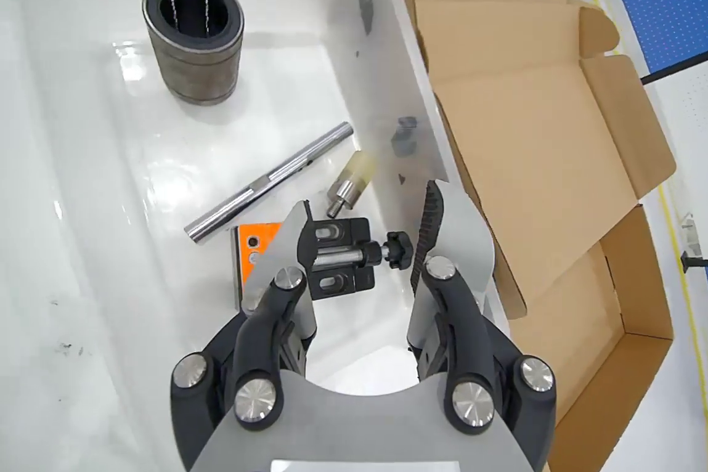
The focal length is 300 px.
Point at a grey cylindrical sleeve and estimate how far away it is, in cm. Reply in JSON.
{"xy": [192, 46], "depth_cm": 16.0}
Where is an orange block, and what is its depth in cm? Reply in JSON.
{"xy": [252, 243], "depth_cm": 19.6}
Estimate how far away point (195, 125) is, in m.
0.216
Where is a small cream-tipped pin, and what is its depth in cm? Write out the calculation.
Location: (350, 180)
Edges: (337, 177), (362, 193)
Size in the image = sqrt((362 - 337)**2 + (193 - 177)**2) = 30 px
Physical size ~ 2.4 cm
Distance from the camera = focal length * physical size / size in the image = 300 * 2.4 / 30 = 24.0 cm
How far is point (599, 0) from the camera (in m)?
1.917
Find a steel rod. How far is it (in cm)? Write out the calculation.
Location: (270, 183)
Edges: (189, 236), (352, 126)
Size in the image = sqrt((352 - 189)**2 + (236 - 126)**2) = 197 px
Physical size ~ 14.7 cm
Distance from the camera = focal length * physical size / size in the image = 300 * 14.7 / 197 = 22.4 cm
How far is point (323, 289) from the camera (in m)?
0.204
